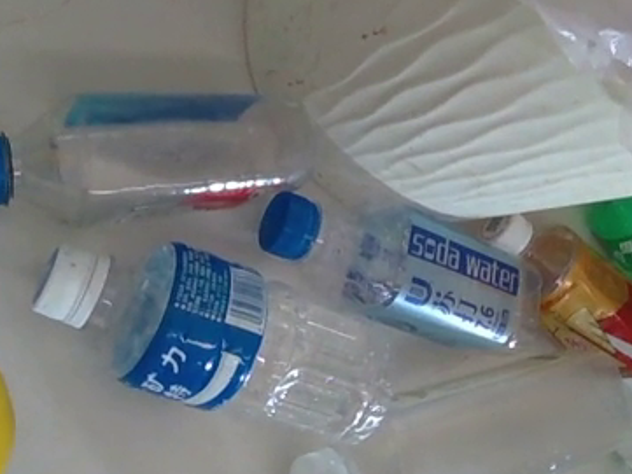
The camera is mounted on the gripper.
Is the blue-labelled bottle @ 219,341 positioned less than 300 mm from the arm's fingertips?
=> yes
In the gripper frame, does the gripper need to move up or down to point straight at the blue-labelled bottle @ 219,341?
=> down
